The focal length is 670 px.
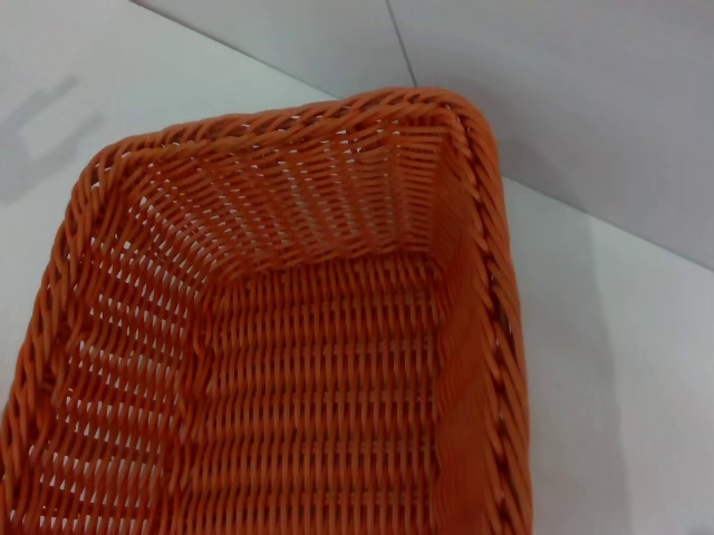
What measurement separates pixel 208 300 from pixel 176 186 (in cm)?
7.4

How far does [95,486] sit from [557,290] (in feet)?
0.750

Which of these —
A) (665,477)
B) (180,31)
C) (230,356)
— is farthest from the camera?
(180,31)

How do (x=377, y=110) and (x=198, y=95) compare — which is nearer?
(x=377, y=110)

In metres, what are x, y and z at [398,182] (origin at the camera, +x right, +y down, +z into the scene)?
(0.016, -0.040, 0.312)

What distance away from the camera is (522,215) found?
344mm

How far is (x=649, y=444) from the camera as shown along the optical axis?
27.7 cm

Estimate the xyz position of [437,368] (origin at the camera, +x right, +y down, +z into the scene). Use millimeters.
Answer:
(35, 48, 324)

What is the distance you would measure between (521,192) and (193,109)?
0.254 m

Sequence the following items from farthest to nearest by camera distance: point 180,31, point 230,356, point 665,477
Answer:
point 180,31
point 230,356
point 665,477

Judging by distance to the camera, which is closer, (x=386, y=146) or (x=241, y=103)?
(x=386, y=146)

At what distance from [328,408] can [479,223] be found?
0.130 m

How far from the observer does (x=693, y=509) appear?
261 mm

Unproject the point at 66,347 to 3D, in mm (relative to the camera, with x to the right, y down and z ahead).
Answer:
(-132, 35, 303)

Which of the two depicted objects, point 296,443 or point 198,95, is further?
point 198,95

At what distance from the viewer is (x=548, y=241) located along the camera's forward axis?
1.093 ft

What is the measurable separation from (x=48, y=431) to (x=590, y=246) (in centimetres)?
25.6

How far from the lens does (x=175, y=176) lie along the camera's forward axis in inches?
13.15

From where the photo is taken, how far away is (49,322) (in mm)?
299

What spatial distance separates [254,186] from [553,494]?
0.194 m

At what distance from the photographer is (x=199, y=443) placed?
343mm

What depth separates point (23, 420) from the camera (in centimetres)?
27.7

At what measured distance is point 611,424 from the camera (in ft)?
0.937
